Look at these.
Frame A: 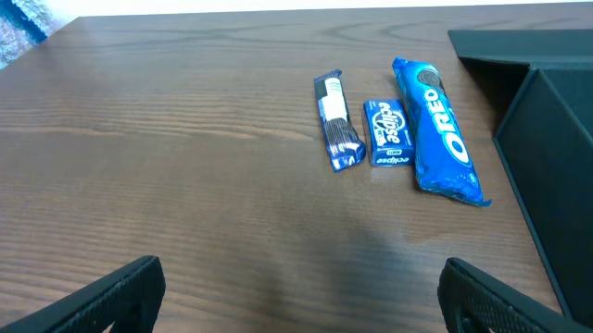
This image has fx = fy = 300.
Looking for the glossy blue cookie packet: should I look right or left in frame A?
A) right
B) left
A
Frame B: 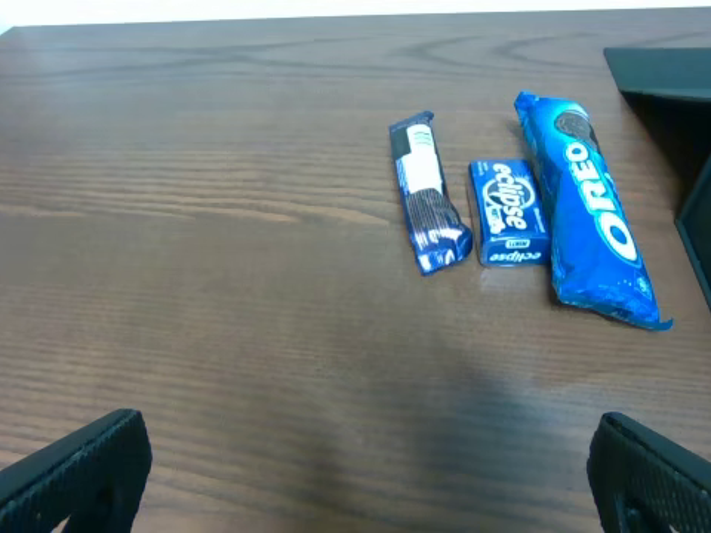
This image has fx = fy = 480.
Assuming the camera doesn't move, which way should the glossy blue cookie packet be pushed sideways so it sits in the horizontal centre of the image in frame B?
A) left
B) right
A
